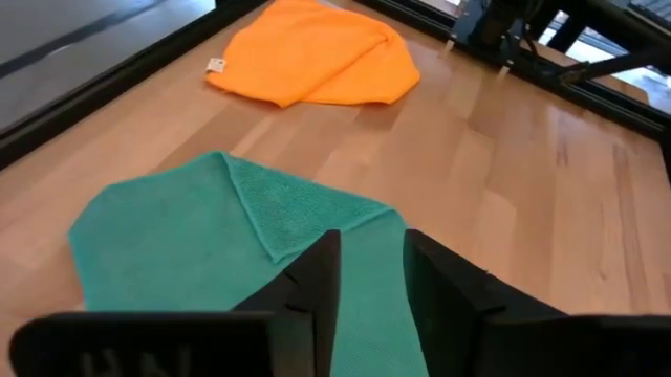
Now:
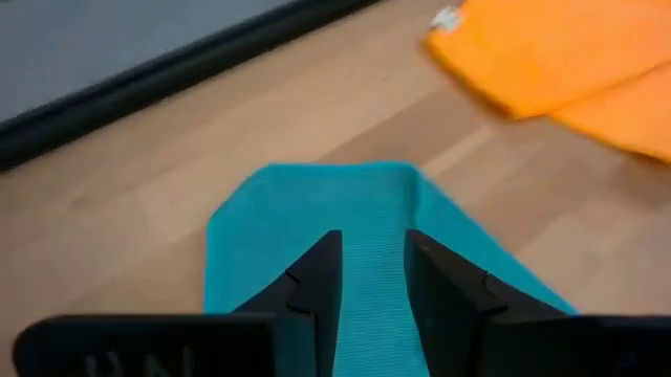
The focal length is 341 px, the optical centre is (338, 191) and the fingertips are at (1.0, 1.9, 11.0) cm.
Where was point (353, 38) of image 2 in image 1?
[152, 92]
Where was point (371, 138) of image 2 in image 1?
[186, 146]
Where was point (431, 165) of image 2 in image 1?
[238, 148]
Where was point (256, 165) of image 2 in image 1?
[99, 189]
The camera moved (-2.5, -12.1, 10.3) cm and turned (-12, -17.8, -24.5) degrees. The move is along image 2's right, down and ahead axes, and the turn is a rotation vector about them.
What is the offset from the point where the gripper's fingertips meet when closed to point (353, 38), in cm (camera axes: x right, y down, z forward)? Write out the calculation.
Same point in image 1: (152, 92)
Lens distortion: small
With the camera's turn undone = (152, 92) rotated by (12, 17.8, 24.5) degrees = (329, -26)
Parallax in y = -26 - 38 = -64 px
Pixels from centre = -26 - 191 = -217 px
Depth = (focal length · move down - pixels from centre · move ahead) / parallax = (341 · (-12.1) - (-217) · 10.3) / (-64) = (-4126.1 - (-2235.1)) / (-64) = -1891 / (-64) = 29.5 cm
Right of the camera ≈ 1.3 cm
Down from the camera ≈ -13.4 cm
Offset = (right, down, depth) - fingertips = (1.3, -13.4, 29.5) - (1.0, 1.9, 11.0) = (0.3, -15.3, 18.5) cm
Between the fingers? no
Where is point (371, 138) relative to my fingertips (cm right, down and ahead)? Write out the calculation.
Same point in image 1: (186, 146)
Lens distortion: small
With the camera's turn undone = (186, 146) rotated by (12, 17.8, 24.5) degrees = (339, 40)
Parallax in y = 40 - 138 = -98 px
Pixels from centre = 40 - 191 = -151 px
Depth = (focal length · move down - pixels from centre · move ahead) / parallax = (341 · (-12.1) - (-151) · 10.3) / (-98) = (-4126.1 - (-1555.3)) / (-98) = -2570.8 / (-98) = 26.2 cm
Right of the camera = (x - centre x) · depth / focal length = (371 - 338) · 26.2 / 341 = 2.5 cm
Down from the camera = (y - centre y) · depth / focal length = (138 - 191) · 26.2 / 341 = -4.1 cm
Offset = (right, down, depth) - fingertips = (2.5, -4.1, 26.2) - (1.0, 1.9, 11.0) = (1.5, -6.0, 15.2) cm
Between the fingers? no
